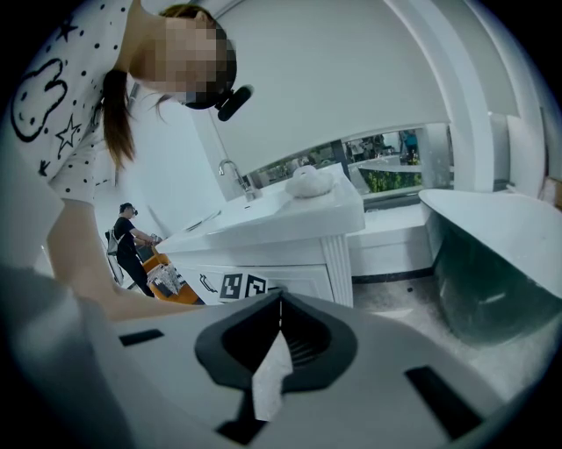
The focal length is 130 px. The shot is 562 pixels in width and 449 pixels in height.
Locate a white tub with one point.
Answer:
[500, 245]

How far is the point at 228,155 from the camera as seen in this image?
3.003ft

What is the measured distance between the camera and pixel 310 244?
0.27 meters

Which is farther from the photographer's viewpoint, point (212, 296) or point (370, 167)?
point (370, 167)

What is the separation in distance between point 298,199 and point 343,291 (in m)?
0.29

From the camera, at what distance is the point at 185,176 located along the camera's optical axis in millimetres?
927

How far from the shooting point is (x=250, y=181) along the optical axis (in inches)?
26.86

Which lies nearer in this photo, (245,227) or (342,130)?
(245,227)

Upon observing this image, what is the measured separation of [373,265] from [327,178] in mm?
710

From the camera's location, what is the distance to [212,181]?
85.6 cm

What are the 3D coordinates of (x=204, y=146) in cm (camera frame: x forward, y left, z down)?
(76.3, 55.1, -53.1)

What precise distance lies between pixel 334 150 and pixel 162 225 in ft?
7.67

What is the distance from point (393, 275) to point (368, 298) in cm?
23.6

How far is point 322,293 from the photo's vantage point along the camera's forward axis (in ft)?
1.06

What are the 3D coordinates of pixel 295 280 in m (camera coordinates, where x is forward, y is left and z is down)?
(0.329, -0.031, 0.150)

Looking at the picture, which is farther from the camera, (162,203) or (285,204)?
(162,203)

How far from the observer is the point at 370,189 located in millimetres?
1319

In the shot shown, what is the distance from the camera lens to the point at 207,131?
2.579ft
